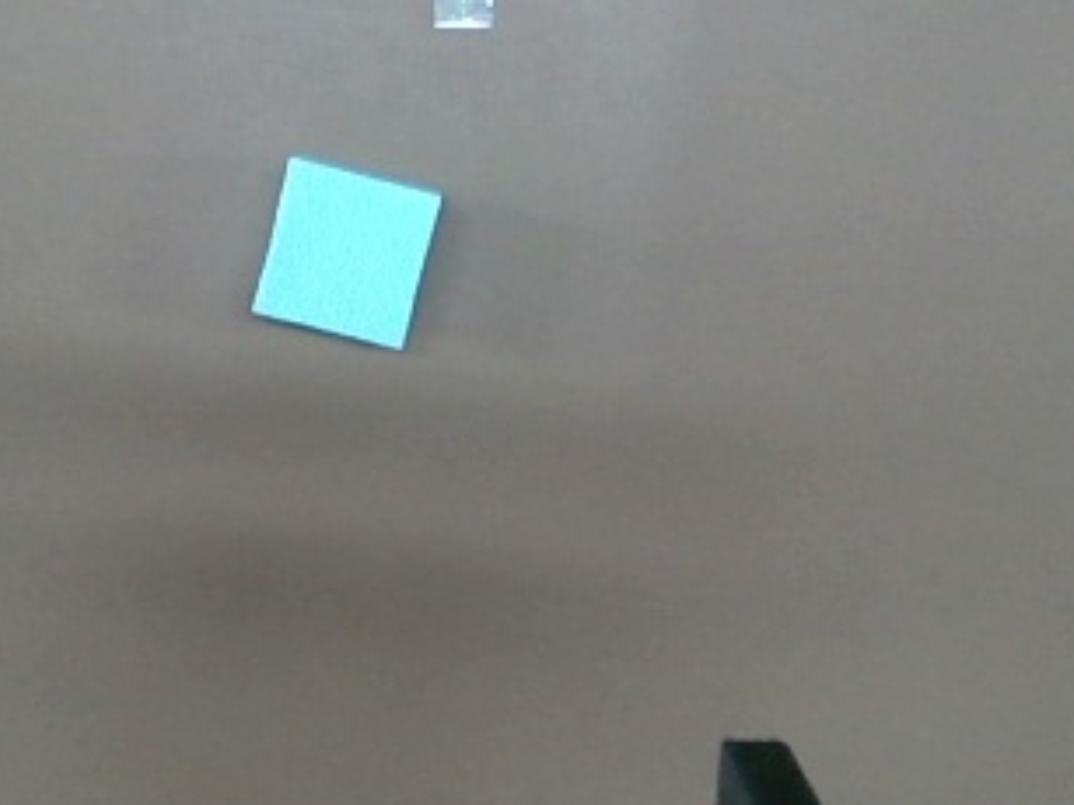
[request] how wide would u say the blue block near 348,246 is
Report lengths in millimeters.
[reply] Around 57 mm
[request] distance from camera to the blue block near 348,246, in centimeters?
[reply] Around 51.3 cm
